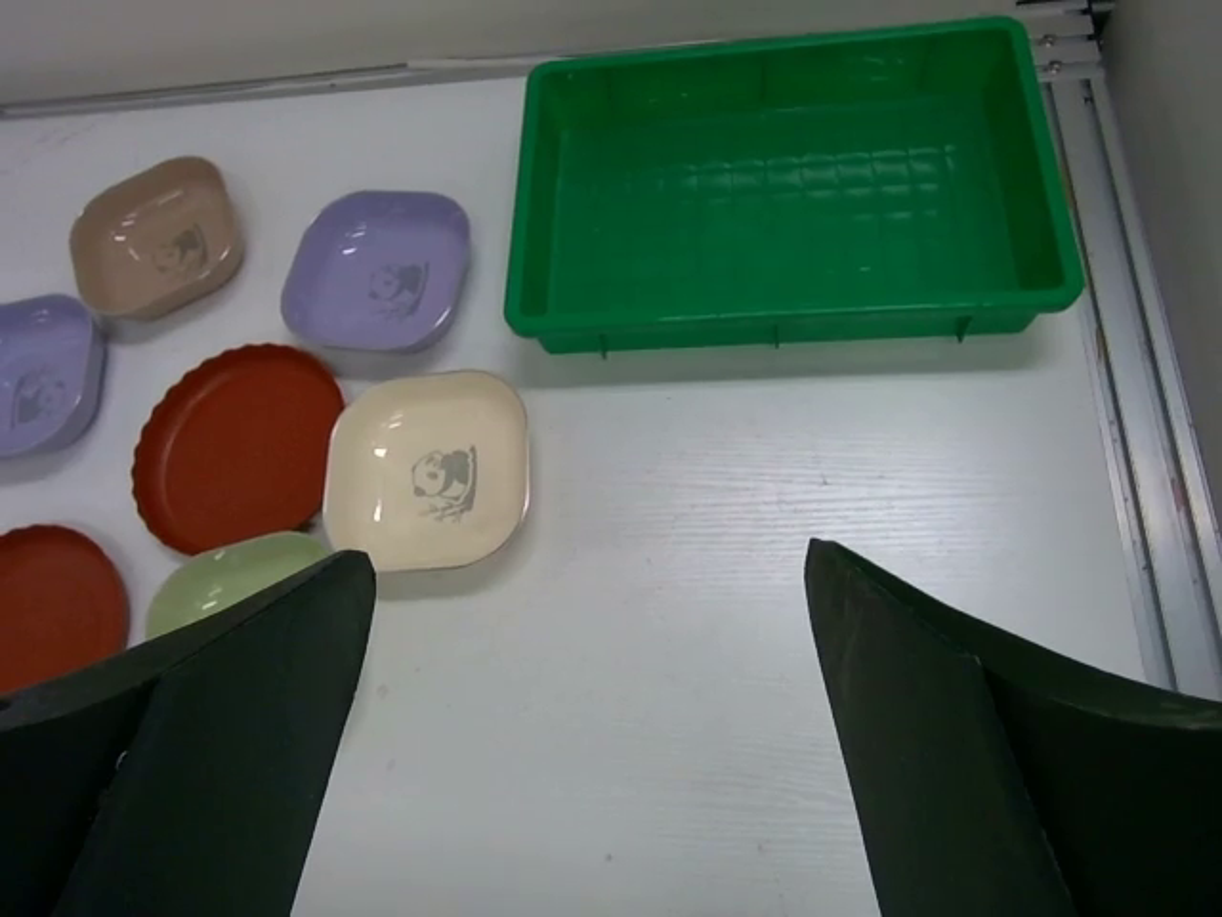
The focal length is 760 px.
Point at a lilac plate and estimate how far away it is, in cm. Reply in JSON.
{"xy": [379, 266], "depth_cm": 61.9}
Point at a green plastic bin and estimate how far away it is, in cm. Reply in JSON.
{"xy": [860, 182], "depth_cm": 57.8}
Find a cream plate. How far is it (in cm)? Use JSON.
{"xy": [426, 463], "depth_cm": 54.9}
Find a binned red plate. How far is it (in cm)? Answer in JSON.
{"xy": [231, 453], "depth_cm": 57.5}
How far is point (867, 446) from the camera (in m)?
0.507
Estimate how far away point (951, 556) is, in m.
0.474
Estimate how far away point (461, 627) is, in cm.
50.4
